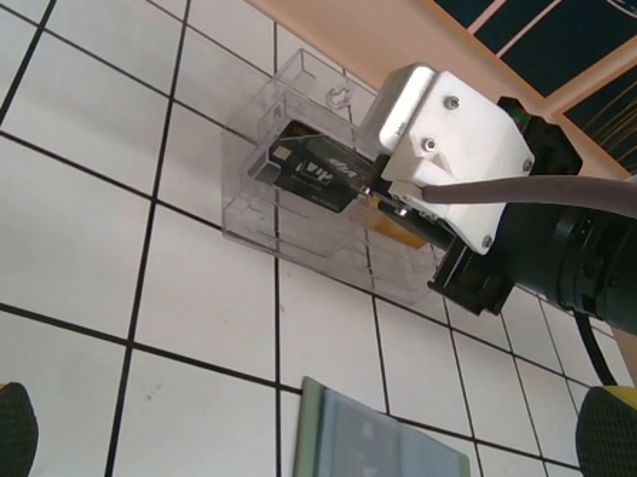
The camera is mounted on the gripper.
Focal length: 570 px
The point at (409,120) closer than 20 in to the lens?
yes
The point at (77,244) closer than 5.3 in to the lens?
no
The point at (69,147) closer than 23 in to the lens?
yes
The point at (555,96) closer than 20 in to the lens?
no
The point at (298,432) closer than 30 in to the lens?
yes
